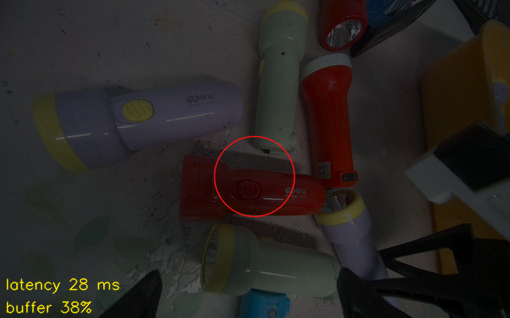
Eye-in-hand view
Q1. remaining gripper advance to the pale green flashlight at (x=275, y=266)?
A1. 2.7 cm

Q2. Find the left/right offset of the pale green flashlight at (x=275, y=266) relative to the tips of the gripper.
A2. right by 2.0 cm

